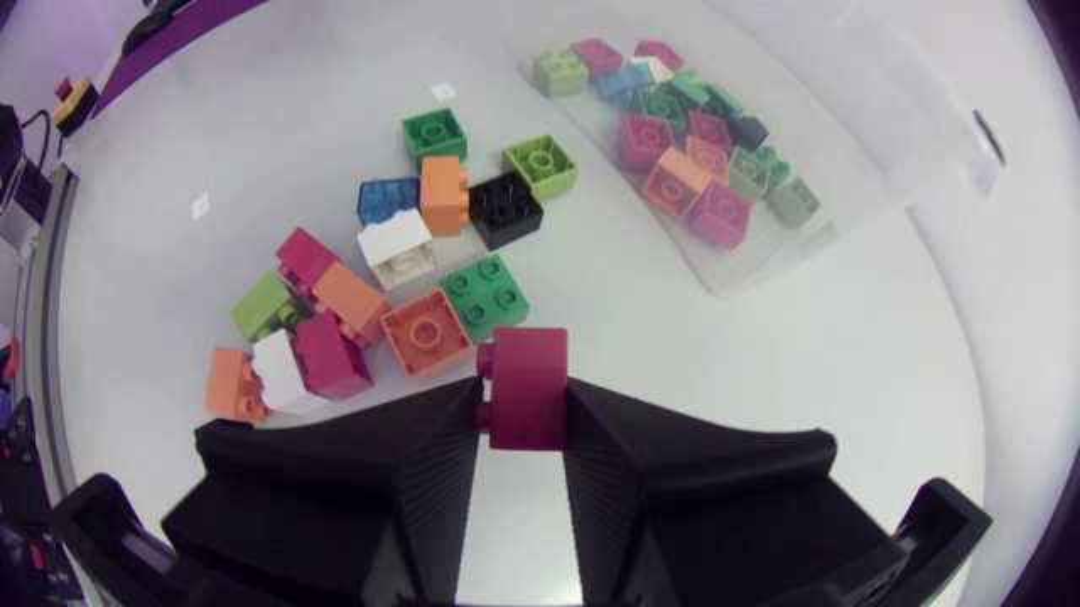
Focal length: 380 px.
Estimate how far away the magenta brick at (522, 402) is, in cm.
9.3
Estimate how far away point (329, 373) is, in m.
0.139
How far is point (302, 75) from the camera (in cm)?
25.5
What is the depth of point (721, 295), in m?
0.207
